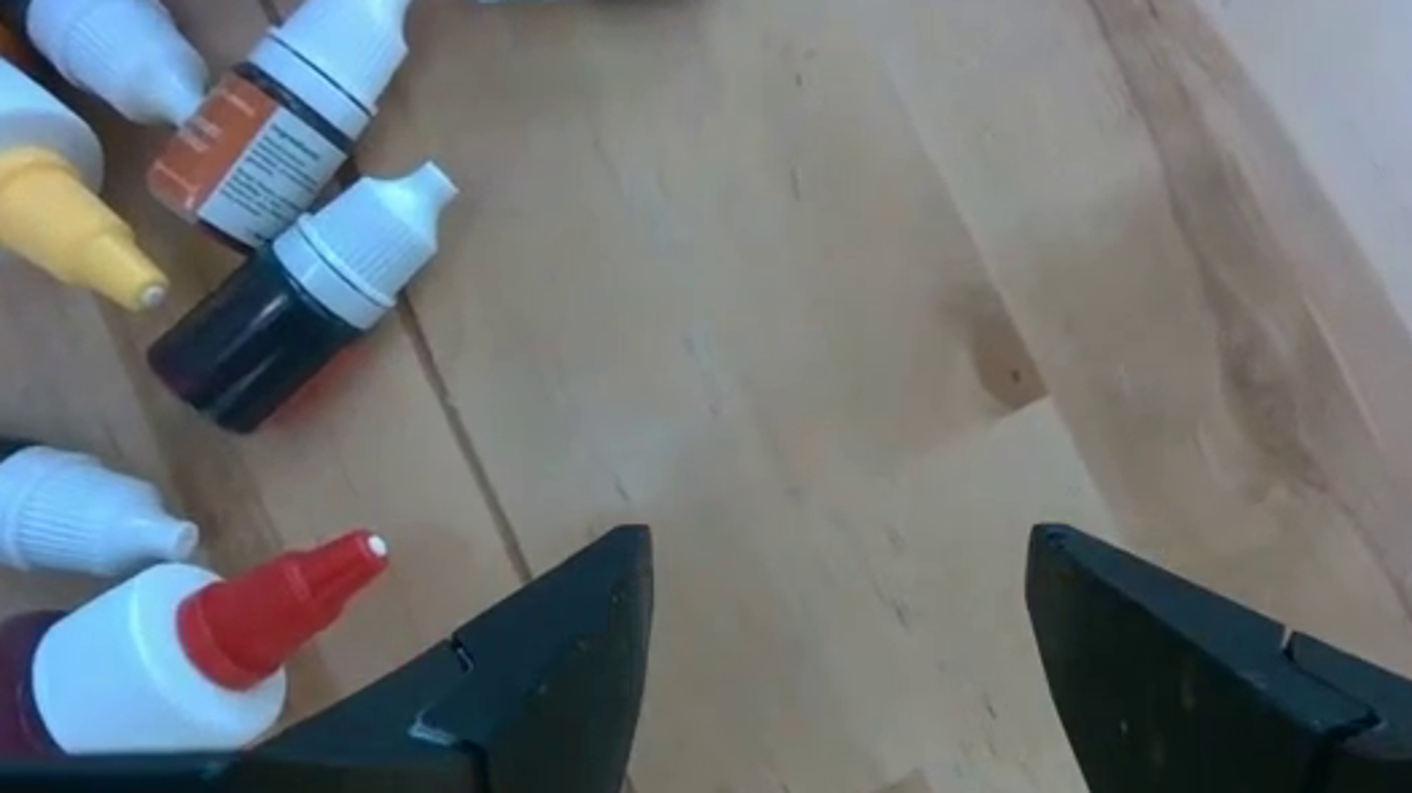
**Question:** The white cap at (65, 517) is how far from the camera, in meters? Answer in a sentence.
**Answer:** Measured from the camera, the white cap at (65, 517) is 0.123 m away.

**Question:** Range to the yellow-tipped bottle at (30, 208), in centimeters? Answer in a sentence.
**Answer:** The yellow-tipped bottle at (30, 208) has a depth from the camera of 11.9 cm.

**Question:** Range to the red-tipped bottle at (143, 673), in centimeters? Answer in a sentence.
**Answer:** Measured from the camera, the red-tipped bottle at (143, 673) is 10.9 cm away.

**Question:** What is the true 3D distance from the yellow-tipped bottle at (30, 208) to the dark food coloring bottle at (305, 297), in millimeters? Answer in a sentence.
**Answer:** Between the yellow-tipped bottle at (30, 208) and the dark food coloring bottle at (305, 297), the distance is 38 mm.

